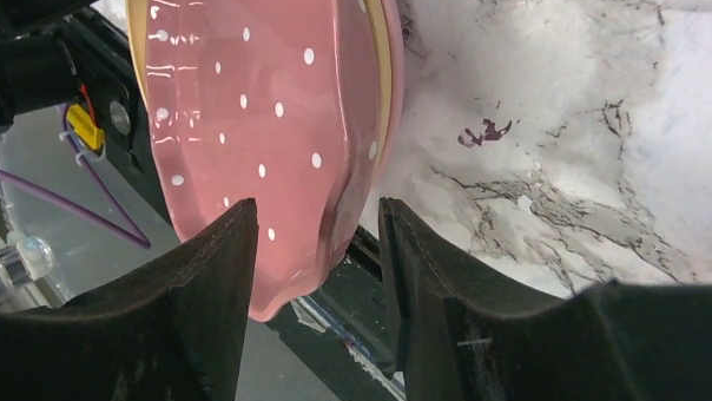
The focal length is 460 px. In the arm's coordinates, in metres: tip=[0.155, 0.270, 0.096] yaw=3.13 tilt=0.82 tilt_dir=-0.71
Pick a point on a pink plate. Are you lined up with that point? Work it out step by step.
Pink plate: at (262, 77)
Spot straight below the gripper: (334, 200)
Gap right in the picture ≈ -0.084 m
Gap up in the picture ≈ 0.022 m
Picture right, in the arm's axes = (cos(yaw), sin(yaw)) = (cos(3.13), sin(3.13)) = (-1.000, 0.012)
Picture up, in the arm's axes = (-sin(yaw), cos(yaw)) = (-0.012, -1.000)
Move = gap right × picture right + gap up × picture up = -0.084 × (-1.000, 0.012) + 0.022 × (-0.012, -1.000) = (0.084, -0.023) m
Target = tip + move = (0.155, 0.270) + (0.084, -0.023) = (0.239, 0.247) m
Length of the move = √(0.084² + (-0.023)²) = 0.087 m
Lined up (within 0.02 m)? 0.087 ≥ 0.02, so no
